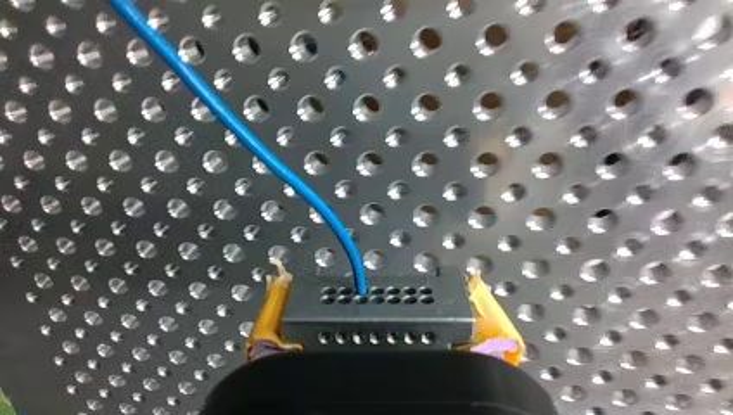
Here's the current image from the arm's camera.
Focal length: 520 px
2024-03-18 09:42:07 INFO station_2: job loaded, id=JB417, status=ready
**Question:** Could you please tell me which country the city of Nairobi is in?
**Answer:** Kenya

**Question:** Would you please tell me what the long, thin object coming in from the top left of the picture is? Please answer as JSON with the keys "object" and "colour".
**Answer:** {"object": "cable", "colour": "blue"}

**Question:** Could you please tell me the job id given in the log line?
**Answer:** JB417

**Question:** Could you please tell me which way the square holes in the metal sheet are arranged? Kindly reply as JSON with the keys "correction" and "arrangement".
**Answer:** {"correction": "The holes in the metal sheet are round, not square.", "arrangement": "regular rows"}

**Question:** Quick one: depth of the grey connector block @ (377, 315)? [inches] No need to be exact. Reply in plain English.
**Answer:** Close to 4 inches.

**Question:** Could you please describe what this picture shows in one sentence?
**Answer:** A blue cable runs down to a grey block with rows of small holes, which sits between two yellowish gripper fingers in front of a shiny metal surface full of round holes.

